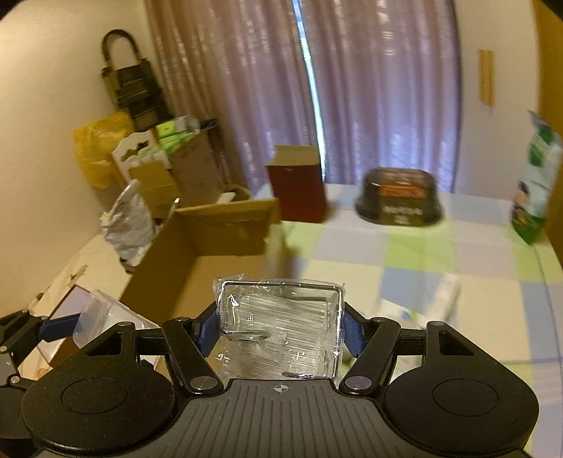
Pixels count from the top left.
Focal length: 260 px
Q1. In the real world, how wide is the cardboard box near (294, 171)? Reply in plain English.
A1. The cardboard box near (294, 171) is roughly 10.8 centimetres across.

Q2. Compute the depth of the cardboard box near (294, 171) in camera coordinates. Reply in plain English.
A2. The depth of the cardboard box near (294, 171) is 51.3 centimetres.

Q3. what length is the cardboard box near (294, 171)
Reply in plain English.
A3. The span of the cardboard box near (294, 171) along its longest direction is 17.2 centimetres.

